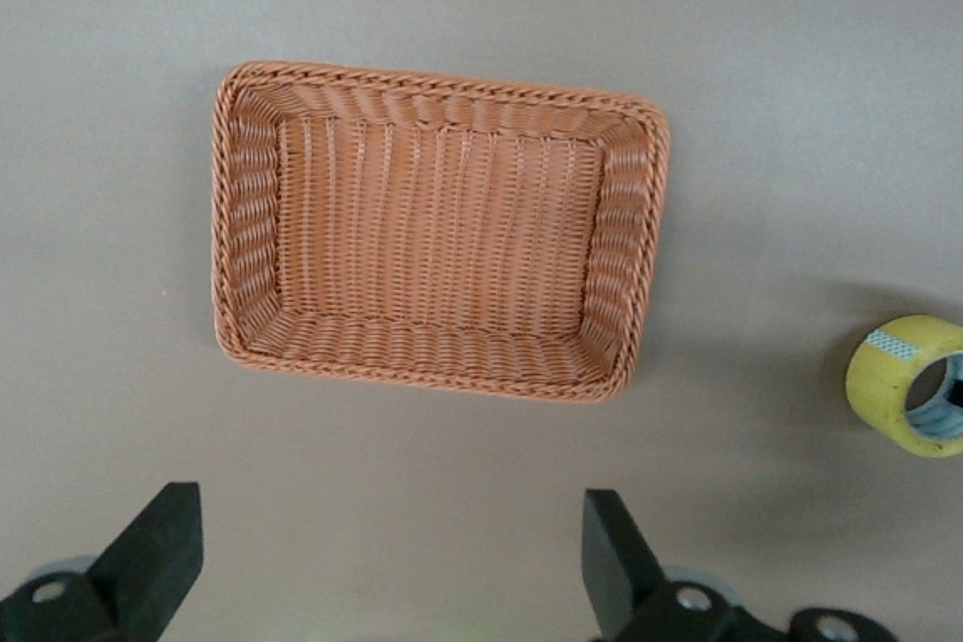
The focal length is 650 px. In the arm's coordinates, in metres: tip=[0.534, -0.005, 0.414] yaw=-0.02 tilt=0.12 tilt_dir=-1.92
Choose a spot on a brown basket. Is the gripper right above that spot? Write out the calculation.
Brown basket: at (434, 230)
Spot straight below the gripper: (441, 253)
Gap right in the picture ≈ -0.005 m
Gap up in the picture ≈ 0.020 m
Picture right, in the arm's axes = (cos(yaw), sin(yaw)) = (cos(-0.02), sin(-0.02)) = (1.000, -0.020)
Picture up, in the arm's axes = (-sin(yaw), cos(yaw)) = (0.020, 1.000)
Move = gap right × picture right + gap up × picture up = -0.005 × (1.000, -0.020) + 0.020 × (0.020, 1.000) = (-0.005, 0.020) m
Goal = tip + move = (0.534, -0.005) + (-0.005, 0.020) = (0.529, 0.015) m
Length of the move = √((-0.005)² + 0.020²) = 0.021 m
Lined up (within 0.02 m)? 0.021 ≥ 0.02, so no
